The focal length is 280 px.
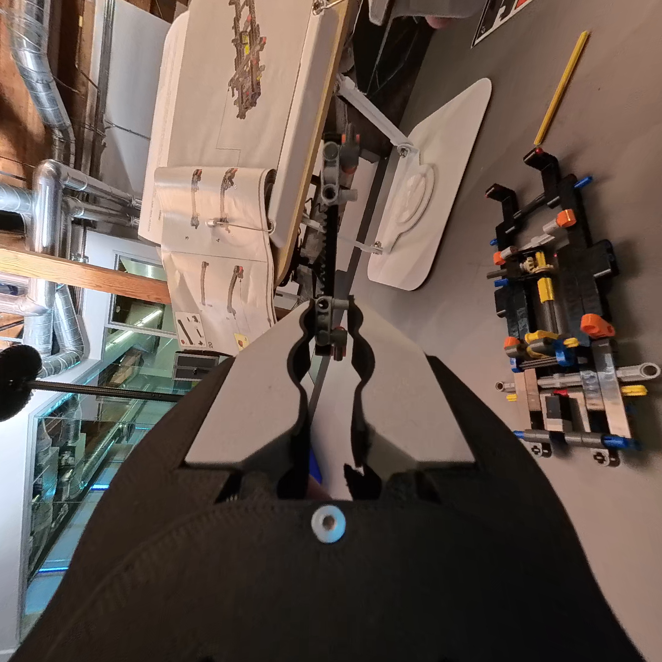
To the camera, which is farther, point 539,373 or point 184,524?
point 539,373

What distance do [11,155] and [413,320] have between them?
15.286 feet

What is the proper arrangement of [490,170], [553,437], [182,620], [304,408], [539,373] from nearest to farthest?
[182,620] → [304,408] → [553,437] → [539,373] → [490,170]

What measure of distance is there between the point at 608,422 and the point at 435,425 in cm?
14.0

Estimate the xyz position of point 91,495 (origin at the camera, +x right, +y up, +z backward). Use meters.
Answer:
(-4.112, -2.827, -4.770)

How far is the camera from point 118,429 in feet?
16.06

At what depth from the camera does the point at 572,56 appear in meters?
0.20

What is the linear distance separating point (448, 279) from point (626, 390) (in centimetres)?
17.1

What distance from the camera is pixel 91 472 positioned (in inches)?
186.40

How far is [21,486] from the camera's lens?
107.73 inches

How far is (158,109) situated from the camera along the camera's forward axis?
40.2 centimetres

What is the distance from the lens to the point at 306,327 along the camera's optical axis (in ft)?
0.38

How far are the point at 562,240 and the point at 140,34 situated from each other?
5.41 metres

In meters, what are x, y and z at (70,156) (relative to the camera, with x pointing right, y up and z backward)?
(-2.581, 1.725, -2.749)

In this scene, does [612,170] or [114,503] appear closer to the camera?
[114,503]

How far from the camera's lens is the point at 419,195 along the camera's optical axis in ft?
1.13

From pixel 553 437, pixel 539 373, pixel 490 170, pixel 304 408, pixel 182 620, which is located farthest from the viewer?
pixel 490 170

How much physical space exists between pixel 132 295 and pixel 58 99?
1.85 meters

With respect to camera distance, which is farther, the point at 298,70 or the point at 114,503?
the point at 298,70

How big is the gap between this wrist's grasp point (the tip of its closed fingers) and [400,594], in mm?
123

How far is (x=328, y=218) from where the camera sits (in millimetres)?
121

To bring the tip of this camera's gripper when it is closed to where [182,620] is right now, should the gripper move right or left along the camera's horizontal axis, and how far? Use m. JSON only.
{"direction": "left", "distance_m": 0.021}

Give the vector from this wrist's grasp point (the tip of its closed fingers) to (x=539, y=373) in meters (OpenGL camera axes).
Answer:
(0.133, -0.042, -0.025)

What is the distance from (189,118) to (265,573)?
0.45 metres

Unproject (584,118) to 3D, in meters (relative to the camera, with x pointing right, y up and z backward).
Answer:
(0.172, 0.144, -0.188)

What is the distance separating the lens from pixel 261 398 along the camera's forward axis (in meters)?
0.08

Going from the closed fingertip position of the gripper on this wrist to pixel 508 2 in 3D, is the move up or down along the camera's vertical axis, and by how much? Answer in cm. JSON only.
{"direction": "up", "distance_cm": 31.1}
